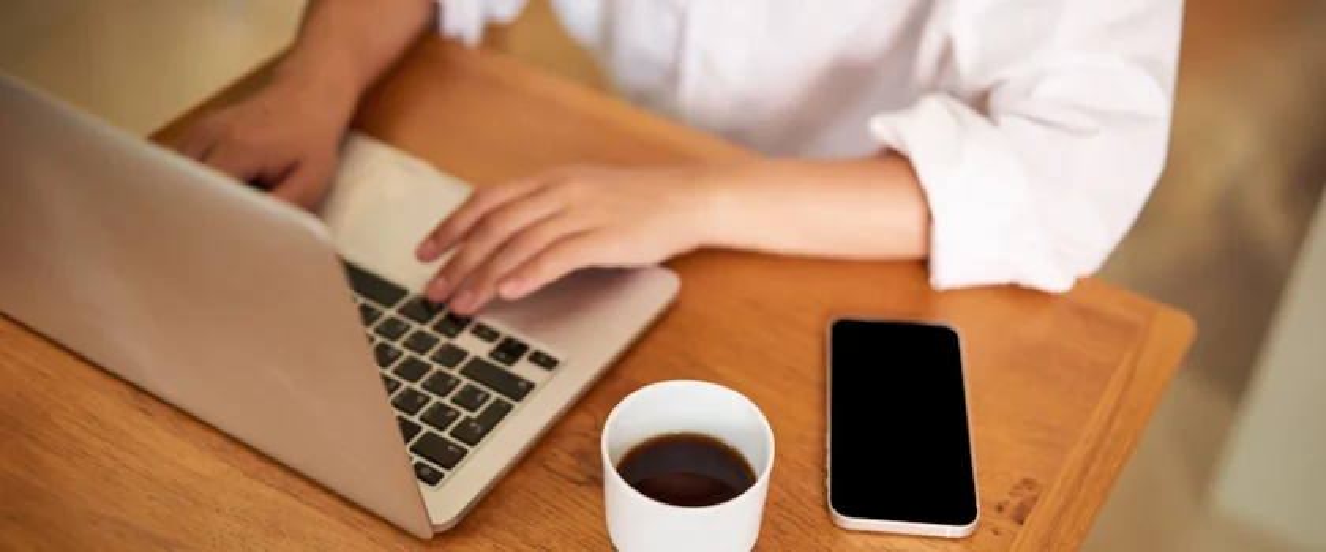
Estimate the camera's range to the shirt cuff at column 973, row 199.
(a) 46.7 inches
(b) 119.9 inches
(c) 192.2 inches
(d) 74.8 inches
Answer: a
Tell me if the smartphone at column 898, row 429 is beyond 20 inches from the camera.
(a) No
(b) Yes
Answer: b
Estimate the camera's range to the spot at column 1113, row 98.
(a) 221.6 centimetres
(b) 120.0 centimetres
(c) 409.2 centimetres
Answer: b
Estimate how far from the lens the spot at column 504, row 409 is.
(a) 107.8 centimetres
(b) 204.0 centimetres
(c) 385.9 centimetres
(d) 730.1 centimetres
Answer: a
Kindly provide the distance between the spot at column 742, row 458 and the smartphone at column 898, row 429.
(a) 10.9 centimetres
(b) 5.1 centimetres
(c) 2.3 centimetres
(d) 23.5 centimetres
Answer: a
